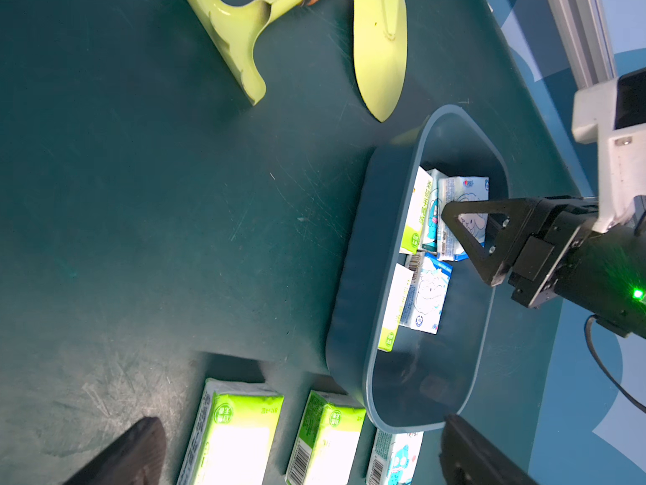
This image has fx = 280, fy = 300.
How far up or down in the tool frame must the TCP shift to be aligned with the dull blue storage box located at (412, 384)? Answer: It's 15.5 cm down in the gripper's frame.
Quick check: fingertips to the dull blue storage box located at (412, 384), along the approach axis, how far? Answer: 14.0 cm from the fingertips.
